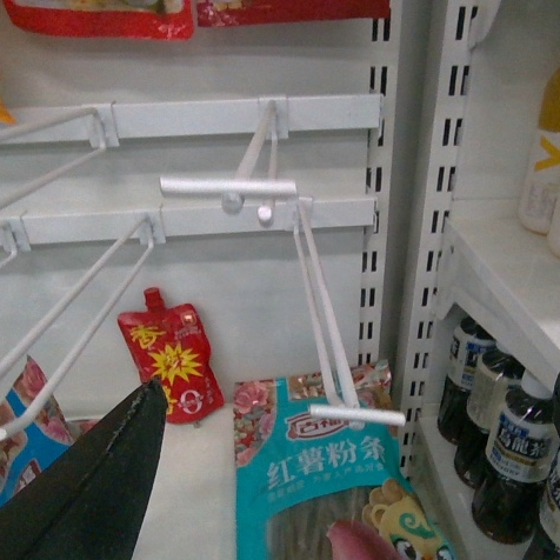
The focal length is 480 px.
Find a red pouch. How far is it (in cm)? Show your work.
Position in the image: (166, 340)
Edges: (138, 368), (207, 340)
Apparent size = √((207 - 138)² + (368 - 340)²) = 74 px
True size ≈ 8.8 cm
Distance from the camera = focal length · true size / apparent size = 480 · 8.8 / 74 = 57.1 cm
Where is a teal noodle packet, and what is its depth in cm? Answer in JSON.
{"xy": [325, 497], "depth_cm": 44.5}
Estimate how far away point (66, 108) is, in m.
0.40
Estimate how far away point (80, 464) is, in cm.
7.3
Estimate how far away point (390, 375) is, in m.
0.62
